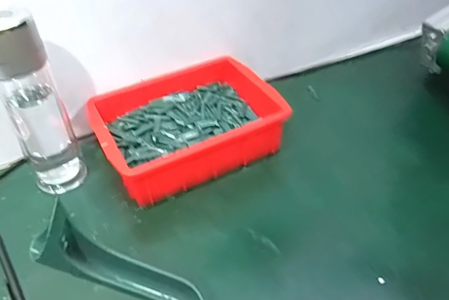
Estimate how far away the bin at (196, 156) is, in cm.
58.5
